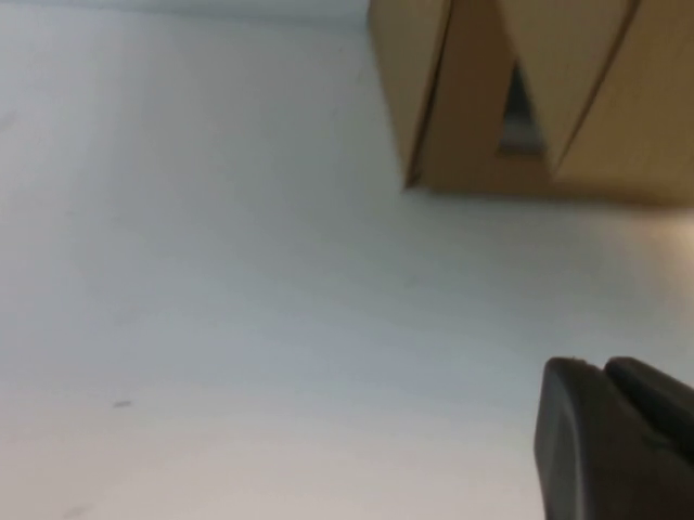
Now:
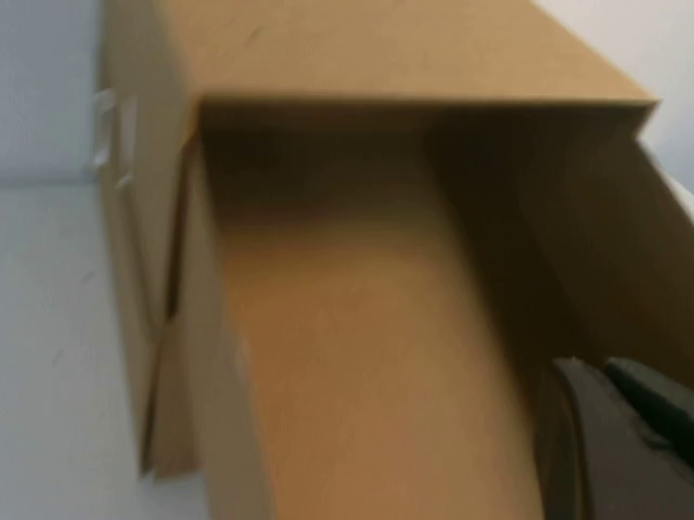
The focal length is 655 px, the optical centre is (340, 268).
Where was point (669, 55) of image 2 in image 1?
out of view
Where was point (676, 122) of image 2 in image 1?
out of view
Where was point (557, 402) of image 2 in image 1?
on the gripper
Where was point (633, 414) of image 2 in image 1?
on the gripper
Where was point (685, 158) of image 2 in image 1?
out of view
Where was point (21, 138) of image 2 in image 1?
out of view
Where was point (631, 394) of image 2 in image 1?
on the gripper
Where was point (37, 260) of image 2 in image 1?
[328, 18]
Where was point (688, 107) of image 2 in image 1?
out of view
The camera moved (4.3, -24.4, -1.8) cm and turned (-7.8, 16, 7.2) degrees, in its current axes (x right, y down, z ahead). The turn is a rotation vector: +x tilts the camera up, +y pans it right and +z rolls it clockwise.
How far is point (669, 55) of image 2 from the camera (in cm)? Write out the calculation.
Same point in image 1: out of view, so can't triangulate
Estimated depth ≈ 57.2 cm
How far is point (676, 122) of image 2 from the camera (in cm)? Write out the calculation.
Same point in image 1: out of view, so can't triangulate
Estimated depth ≈ 62.4 cm
